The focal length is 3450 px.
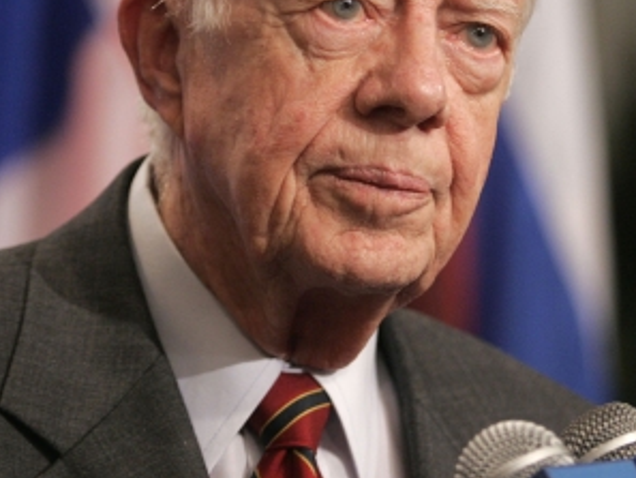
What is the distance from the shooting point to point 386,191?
3345 mm

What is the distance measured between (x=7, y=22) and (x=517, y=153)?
143 cm

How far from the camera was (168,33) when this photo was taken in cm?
360

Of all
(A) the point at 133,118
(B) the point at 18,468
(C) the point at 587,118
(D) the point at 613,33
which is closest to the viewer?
(B) the point at 18,468

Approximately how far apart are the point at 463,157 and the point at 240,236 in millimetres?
245

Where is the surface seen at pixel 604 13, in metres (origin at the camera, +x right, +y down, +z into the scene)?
(1.12, -0.88, 13.43)

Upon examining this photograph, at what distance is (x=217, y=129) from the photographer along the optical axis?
344 cm

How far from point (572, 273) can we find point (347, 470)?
3665mm

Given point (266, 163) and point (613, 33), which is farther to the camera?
point (613, 33)

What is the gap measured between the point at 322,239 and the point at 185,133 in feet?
0.95

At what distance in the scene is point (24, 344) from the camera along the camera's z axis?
11.3 feet

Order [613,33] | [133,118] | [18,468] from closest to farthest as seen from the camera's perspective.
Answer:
1. [18,468]
2. [133,118]
3. [613,33]

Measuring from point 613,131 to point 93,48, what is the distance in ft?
21.8

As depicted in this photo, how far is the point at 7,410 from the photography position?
10.9 ft

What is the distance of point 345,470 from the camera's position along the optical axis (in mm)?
3619

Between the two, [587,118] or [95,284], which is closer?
[95,284]

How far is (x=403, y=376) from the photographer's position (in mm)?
3852

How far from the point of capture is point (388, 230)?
335cm

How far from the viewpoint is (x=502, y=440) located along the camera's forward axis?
2.83 metres

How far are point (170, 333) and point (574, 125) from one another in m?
3.78

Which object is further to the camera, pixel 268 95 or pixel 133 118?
pixel 133 118

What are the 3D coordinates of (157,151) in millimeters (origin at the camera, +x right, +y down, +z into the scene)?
(-177, -97, 3810)

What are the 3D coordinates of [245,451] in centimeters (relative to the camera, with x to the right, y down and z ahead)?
(-7, 21, 350)
